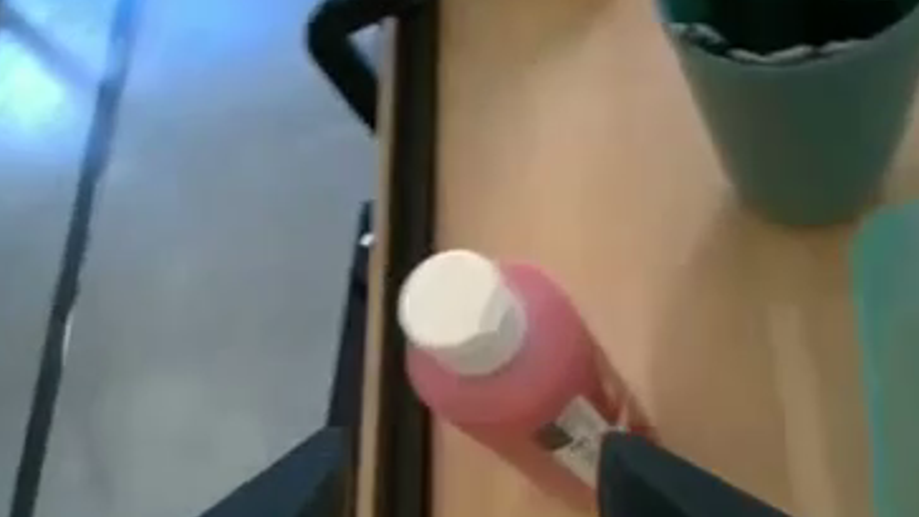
> After turning the printed photo 360 degrees, which side of the pink bottle at pixel column 516, row 379 is the green cup on, left or right?
Right.
> If the robot exchanged the positions of the pink bottle at pixel column 516, row 379 and the green cup, would the pink bottle at pixel column 516, row 379 appear on the right or left of the green cup?
Right.
